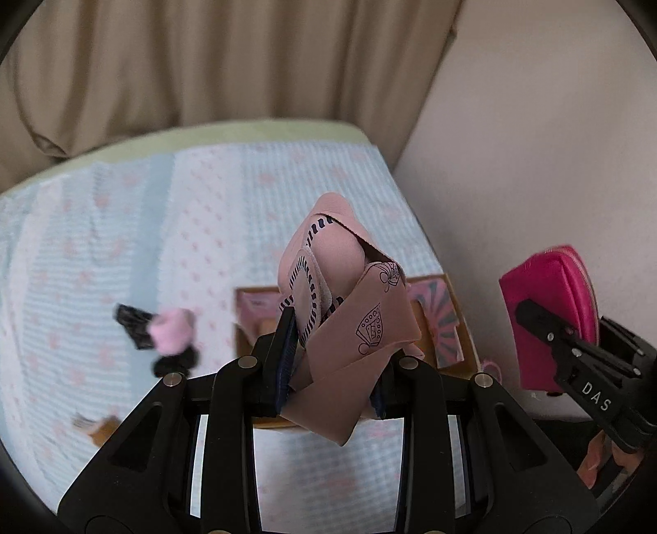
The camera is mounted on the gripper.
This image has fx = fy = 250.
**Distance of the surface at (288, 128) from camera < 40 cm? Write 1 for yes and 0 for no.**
0

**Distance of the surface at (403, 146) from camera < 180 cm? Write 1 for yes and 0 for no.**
1

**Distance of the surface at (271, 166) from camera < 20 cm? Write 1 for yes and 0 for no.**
0

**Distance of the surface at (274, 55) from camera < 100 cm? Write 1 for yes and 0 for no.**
1

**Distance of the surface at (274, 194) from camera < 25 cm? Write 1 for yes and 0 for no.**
0

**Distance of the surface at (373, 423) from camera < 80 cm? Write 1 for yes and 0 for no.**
1

